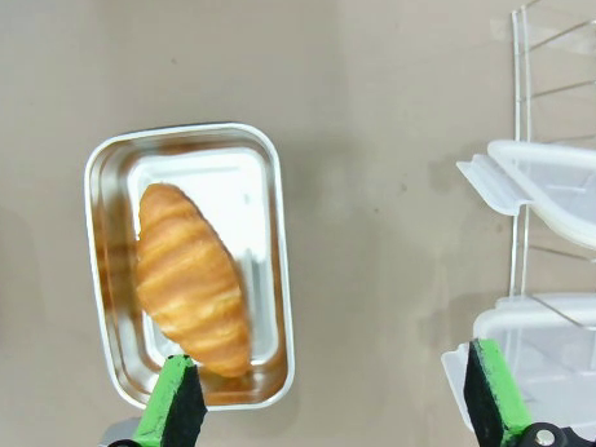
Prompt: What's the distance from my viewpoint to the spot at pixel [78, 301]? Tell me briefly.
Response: Roughly 0.345 metres from the viewpoint.

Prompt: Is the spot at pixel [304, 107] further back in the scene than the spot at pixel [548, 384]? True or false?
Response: true

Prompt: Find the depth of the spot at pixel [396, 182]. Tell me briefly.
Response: Its depth is about 0.336 metres.

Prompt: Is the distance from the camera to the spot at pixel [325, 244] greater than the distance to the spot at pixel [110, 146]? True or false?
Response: true

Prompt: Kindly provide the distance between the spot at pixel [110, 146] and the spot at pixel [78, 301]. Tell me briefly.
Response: The distance is about 0.139 metres.

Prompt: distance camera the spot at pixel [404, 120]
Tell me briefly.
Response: Approximately 0.332 metres.

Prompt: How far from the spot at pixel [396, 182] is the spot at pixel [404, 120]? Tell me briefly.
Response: Best guess: 0.046 metres.

